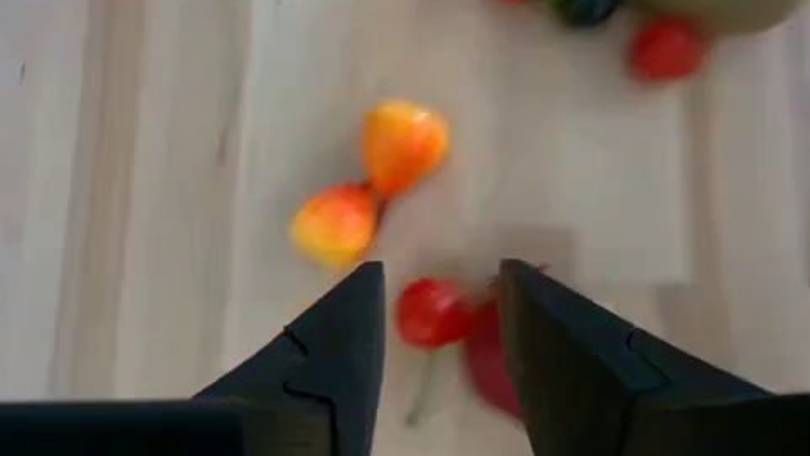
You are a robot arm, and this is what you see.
Tell me the up/down offset of the dark red round fruit at (431, 312) relative to the end effector's line of sight in the wrist image.
4.8cm down

Give the distance from the end effector fingertips to the red cherry at (667, 49).
15.0cm

Let me know the depth of the dark red round fruit at (431, 312).
19.0cm

